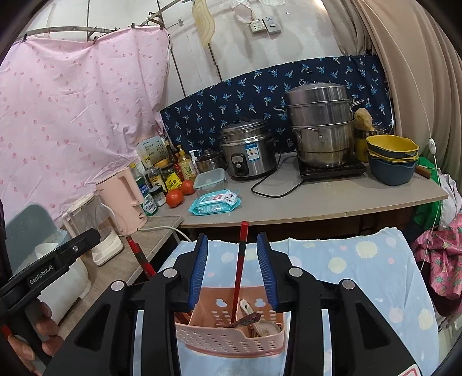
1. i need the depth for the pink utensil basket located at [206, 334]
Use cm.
The camera is 17.4 cm from the pink utensil basket located at [206, 334].
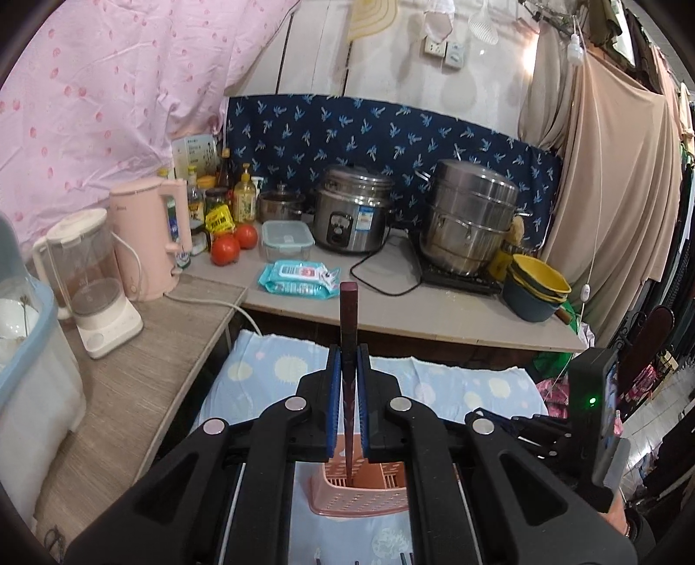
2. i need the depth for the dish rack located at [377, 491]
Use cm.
The camera is 18.7 cm from the dish rack located at [377, 491].
